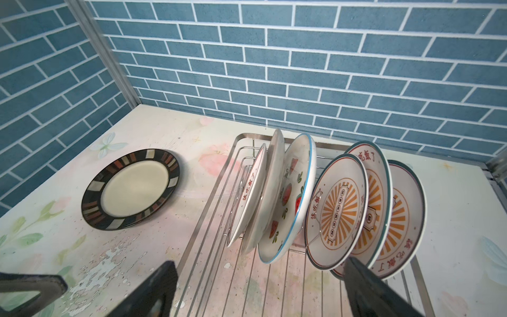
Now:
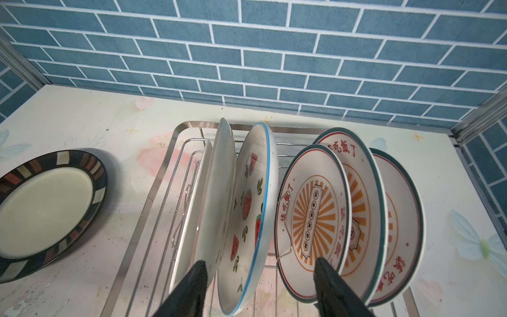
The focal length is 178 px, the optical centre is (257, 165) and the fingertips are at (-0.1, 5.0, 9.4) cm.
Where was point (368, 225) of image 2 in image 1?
[382, 209]
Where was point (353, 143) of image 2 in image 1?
[373, 151]
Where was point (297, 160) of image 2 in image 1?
[330, 166]
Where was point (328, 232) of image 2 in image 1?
[350, 217]
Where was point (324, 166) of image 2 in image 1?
[351, 169]
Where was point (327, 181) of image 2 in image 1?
[352, 181]
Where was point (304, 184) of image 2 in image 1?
[333, 187]
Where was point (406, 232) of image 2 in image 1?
[414, 219]
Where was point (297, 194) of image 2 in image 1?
[326, 196]
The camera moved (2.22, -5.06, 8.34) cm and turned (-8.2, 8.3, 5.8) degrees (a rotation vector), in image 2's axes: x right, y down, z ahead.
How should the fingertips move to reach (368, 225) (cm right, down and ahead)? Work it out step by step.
In image 1: (382, 209)
Lens distortion: small
With the camera's turn undone = (382, 209) rotated by (8.2, -8.3, -5.8) degrees = (347, 170)
Shift in y = 170 - 225 = -55 px
Pixels from centre = 170 - 165 = 5 px
Depth = (focal length · move down - pixels from centre · move ahead) / shift = (178 · (-5.06) - 5 · 8.34) / (-55) = (-900.68 - 41.7) / (-55) = -942.38 / (-55) = 17.1 cm
Right of the camera ≈ 10.6 cm
Down from the camera ≈ 5.3 cm
Offset = (right, down, depth) - fingertips = (10.6, 5.3, 17.1) - (-0.1, 5.0, 9.4) = (10.7, 0.3, 7.7) cm
Between the fingers? no
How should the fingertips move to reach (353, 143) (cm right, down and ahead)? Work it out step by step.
In image 1: (373, 151)
Lens distortion: small
With the camera's turn undone = (373, 151) rotated by (8.2, -8.3, -5.8) degrees = (338, 117)
Shift in y = 117 - 143 = -26 px
Pixels from centre = 117 - 165 = -48 px
Depth = (focal length · move down - pixels from centre · move ahead) / shift = (178 · (-5.06) - (-48) · 8.34) / (-26) = (-900.68 - (-400.32)) / (-26) = -500.36 / (-26) = 19.2 cm
Right of the camera = (x - centre x) · depth / focal length = (353 - 257) · 19.2 / 178 = 10.4 cm
Down from the camera = (y - centre y) · depth / focal length = (143 - 165) · 19.2 / 178 = -2.4 cm
Offset = (right, down, depth) - fingertips = (10.4, -2.4, 19.2) - (-0.1, 5.0, 9.4) = (10.5, -7.4, 9.8) cm
Between the fingers? no
